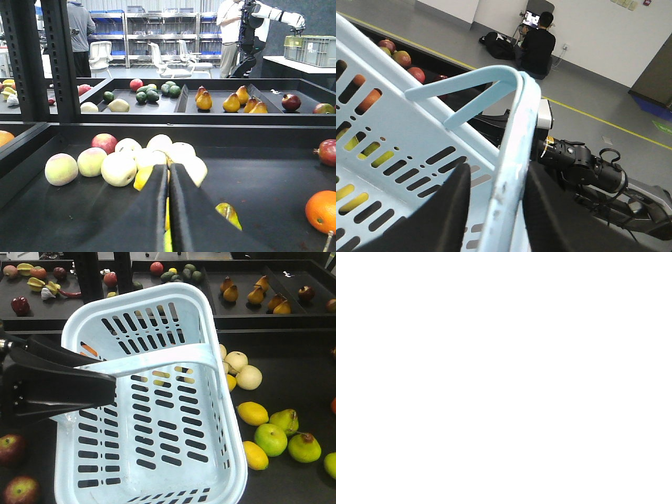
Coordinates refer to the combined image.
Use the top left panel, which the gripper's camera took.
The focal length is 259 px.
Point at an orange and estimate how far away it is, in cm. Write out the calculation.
Position in the image: (321, 211)
Opposite edges: (320, 191), (320, 231)
Apparent span = 231 − 191 = 40 px
Actual span ≈ 7.3 cm
Depth = focal length × actual span / apparent span = 259 × 7.3 / 40 = 47.3 cm
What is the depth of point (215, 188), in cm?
63.2
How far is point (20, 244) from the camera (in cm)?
47.6
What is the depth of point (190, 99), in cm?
141.7
